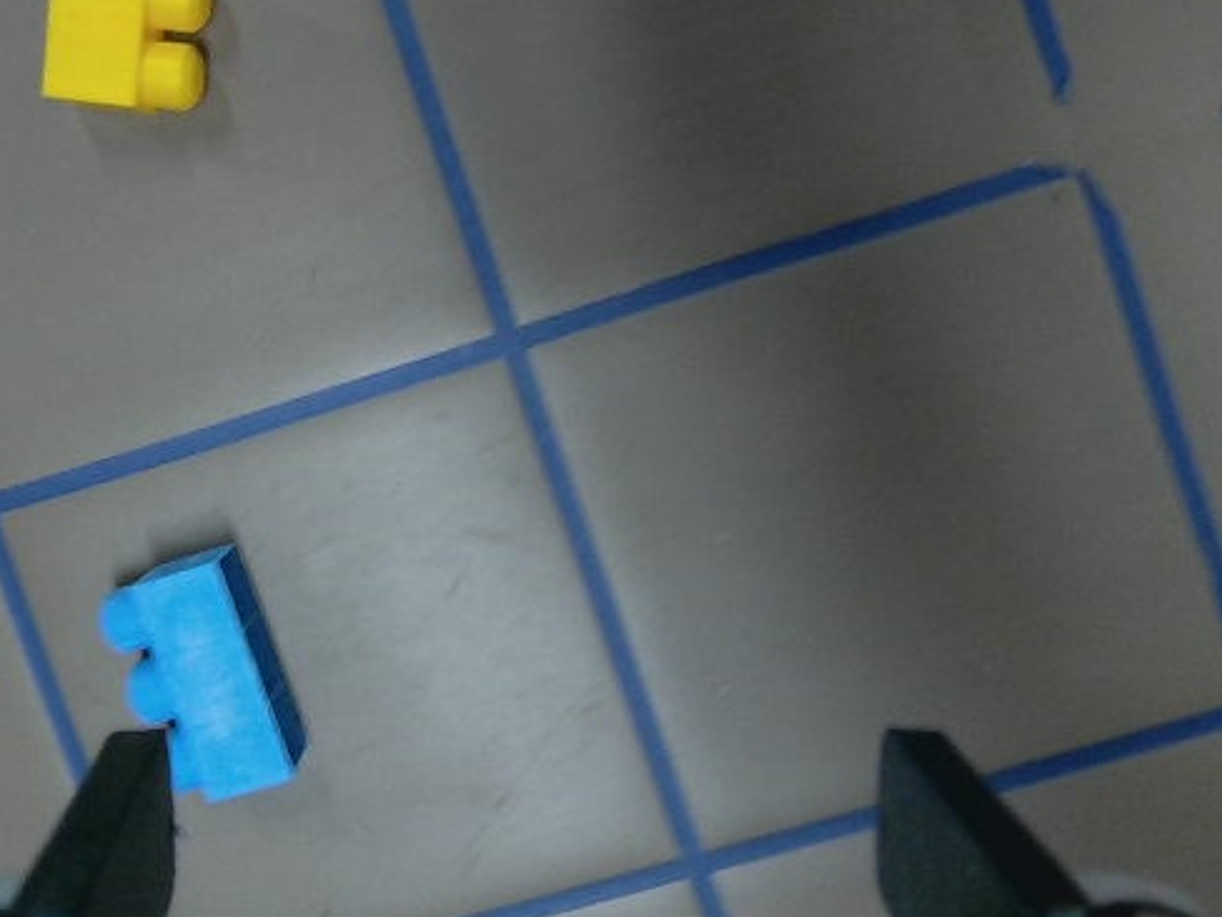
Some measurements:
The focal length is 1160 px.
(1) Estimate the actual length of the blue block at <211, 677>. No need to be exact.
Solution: around 10 cm
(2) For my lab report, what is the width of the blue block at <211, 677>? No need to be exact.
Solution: Something like 6 cm.
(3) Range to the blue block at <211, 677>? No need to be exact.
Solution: Depth: 47 cm.
